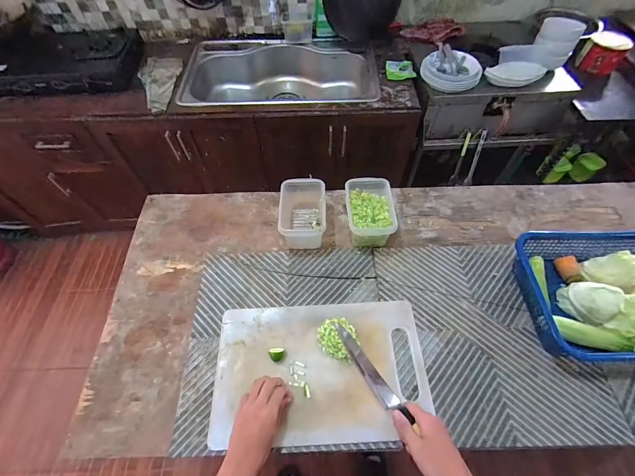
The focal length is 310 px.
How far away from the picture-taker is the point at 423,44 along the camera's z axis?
4.564ft

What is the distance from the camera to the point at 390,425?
530mm

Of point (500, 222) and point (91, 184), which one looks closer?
point (500, 222)

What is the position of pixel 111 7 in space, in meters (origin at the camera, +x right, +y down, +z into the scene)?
(-0.934, -1.048, 1.409)

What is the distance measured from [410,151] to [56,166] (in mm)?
1561

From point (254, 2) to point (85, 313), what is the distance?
1770 millimetres

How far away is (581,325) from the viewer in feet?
1.925

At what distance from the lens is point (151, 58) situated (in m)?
1.417

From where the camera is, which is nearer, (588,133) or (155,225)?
(155,225)

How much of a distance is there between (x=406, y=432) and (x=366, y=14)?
149.7cm

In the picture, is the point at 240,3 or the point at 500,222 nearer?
the point at 500,222

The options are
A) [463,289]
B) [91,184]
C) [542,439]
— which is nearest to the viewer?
[542,439]

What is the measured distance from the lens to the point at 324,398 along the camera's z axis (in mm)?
568

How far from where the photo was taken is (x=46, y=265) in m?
1.780

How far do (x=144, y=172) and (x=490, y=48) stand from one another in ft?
5.409

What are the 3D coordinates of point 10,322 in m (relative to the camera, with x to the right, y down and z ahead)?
(-1.578, 0.437, 1.591)

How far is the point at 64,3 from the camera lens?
4.590 ft

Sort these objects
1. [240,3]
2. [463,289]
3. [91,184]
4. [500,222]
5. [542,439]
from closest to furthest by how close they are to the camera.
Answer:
[542,439] → [463,289] → [500,222] → [240,3] → [91,184]

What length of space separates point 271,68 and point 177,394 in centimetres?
145.3

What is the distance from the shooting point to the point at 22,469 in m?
1.297

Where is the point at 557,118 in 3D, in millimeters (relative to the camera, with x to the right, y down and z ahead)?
(970, -483, 1254)

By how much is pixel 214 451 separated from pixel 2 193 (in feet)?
6.385

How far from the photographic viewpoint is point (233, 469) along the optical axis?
0.451 meters
